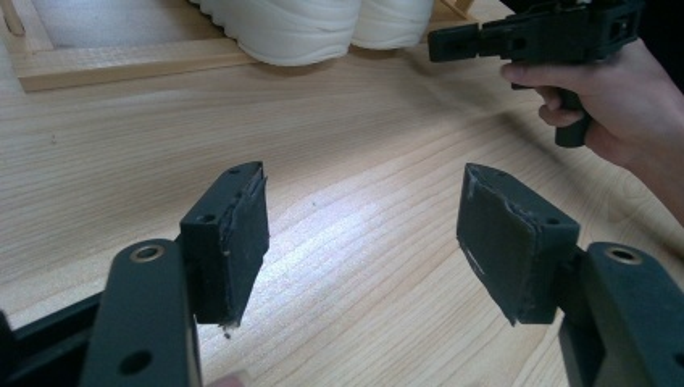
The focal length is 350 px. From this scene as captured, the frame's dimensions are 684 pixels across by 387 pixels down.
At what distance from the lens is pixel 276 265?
0.563 feet

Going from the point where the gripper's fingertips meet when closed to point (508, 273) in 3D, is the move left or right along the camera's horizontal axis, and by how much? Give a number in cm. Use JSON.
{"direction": "right", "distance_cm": 3.6}

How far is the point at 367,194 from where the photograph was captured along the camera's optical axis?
219mm

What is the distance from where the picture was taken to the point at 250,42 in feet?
0.782

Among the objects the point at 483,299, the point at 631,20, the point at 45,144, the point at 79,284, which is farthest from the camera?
the point at 631,20

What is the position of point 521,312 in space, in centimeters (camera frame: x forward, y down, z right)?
(8.1, 2.8, 4.2)

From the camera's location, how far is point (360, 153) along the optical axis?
0.783ft

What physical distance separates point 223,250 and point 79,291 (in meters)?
0.105

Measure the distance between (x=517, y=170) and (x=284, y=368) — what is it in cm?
24.2

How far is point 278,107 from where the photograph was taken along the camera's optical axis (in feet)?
0.785

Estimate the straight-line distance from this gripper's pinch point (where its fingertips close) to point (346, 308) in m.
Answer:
0.087

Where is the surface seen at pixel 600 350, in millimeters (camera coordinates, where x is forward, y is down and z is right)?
(64, 29, 48)

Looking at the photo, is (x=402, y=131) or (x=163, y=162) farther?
(x=402, y=131)

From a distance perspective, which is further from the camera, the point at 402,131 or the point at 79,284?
the point at 402,131

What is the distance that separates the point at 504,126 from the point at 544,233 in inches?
11.23

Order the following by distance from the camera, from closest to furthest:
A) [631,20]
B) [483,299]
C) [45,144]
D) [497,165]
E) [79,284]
[79,284] < [45,144] < [483,299] < [631,20] < [497,165]

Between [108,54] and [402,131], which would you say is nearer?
[108,54]

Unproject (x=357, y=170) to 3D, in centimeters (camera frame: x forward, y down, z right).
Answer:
(22.9, -1.5, 1.0)

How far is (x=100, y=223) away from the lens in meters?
0.156

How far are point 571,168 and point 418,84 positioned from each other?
0.162 metres

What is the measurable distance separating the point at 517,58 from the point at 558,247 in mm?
239

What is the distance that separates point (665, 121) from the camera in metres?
0.237

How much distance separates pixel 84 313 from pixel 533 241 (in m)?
0.090

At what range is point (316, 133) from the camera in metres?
0.237

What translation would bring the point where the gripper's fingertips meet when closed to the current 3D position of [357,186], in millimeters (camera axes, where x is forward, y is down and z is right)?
(113, 0, 5)

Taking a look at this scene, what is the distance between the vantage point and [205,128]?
0.681ft

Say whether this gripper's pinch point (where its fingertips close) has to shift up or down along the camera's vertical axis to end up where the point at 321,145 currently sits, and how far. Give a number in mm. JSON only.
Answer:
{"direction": "up", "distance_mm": 27}
